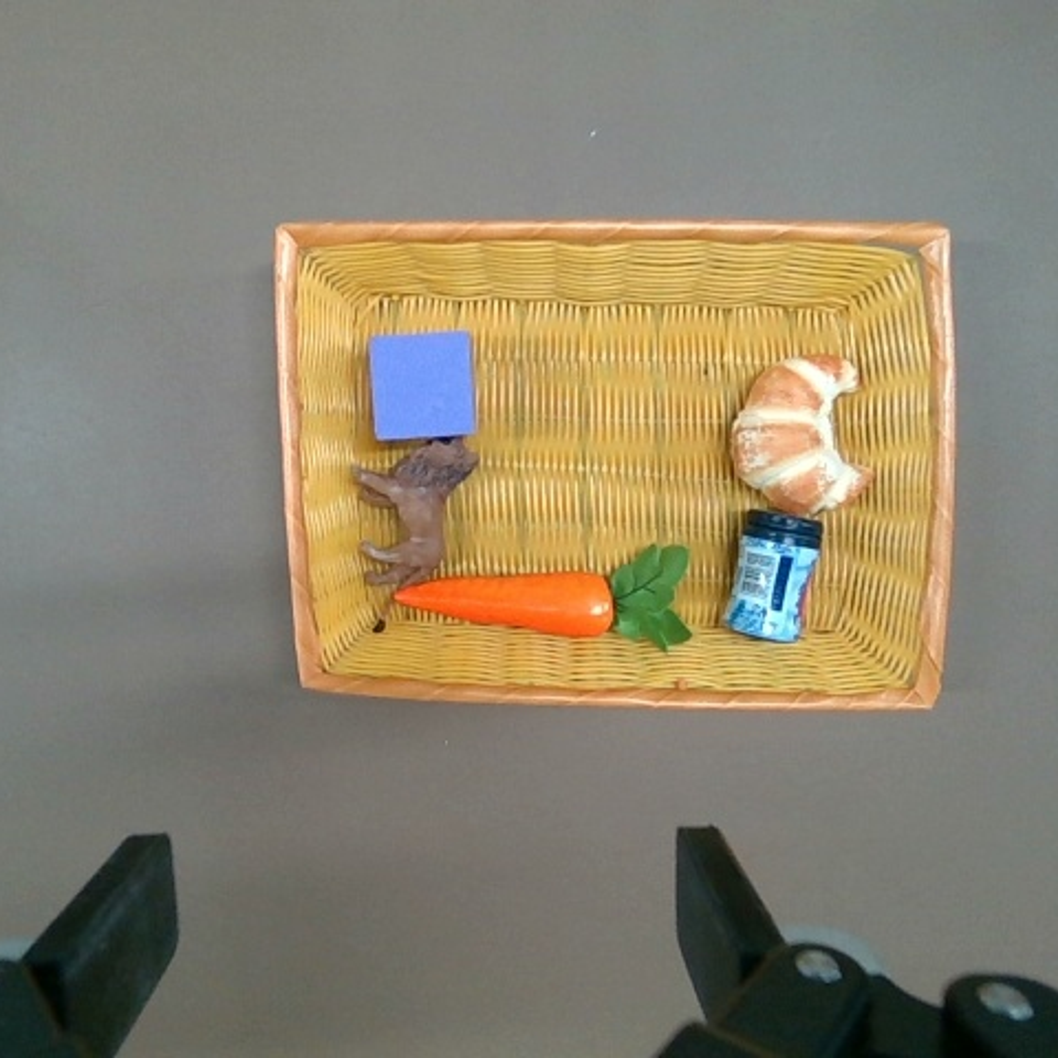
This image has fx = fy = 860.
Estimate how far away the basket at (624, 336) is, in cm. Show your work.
Physical span: about 39.5 cm
Edge pixels: (285, 465), (953, 465)
Span in pixels = 953 - 285 = 668 px
Depth = focal length * physical span / span in pixels = 860 * 39.5 / 668 = 50.9 cm
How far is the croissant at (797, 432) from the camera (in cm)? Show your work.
Physical span: about 9.5 cm
Edge pixels: (787, 361), (809, 514)
Span in pixels = sqrt((809 - 787)^2 + (514 - 361)^2) = 155 px
Depth = focal length * physical span / span in pixels = 860 * 9.5 / 155 = 52.7 cm
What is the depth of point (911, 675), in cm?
52.0
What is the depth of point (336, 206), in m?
0.561
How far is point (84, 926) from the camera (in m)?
0.117
